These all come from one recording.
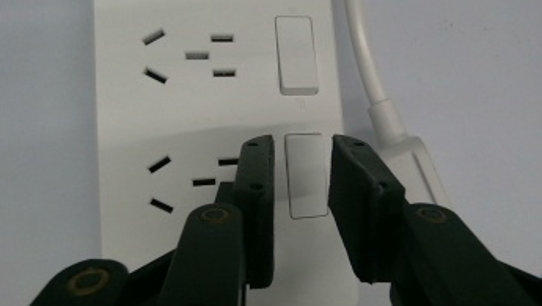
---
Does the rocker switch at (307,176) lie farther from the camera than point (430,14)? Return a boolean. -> false
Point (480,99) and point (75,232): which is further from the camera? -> point (480,99)
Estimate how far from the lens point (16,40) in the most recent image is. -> 13.5 cm
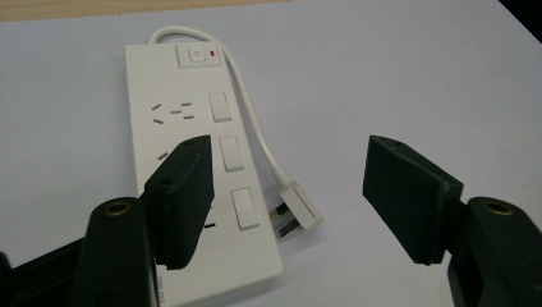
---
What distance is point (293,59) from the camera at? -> 30.7 cm
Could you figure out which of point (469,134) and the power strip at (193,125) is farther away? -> point (469,134)
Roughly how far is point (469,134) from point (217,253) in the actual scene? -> 30.5 cm
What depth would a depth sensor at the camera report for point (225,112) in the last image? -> 22.9 cm
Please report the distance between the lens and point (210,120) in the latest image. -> 22.4 cm
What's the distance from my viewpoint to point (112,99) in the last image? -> 24.1 cm
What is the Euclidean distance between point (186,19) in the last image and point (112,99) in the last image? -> 12.5 cm
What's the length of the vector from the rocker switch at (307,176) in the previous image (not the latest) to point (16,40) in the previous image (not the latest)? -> 12.4 cm
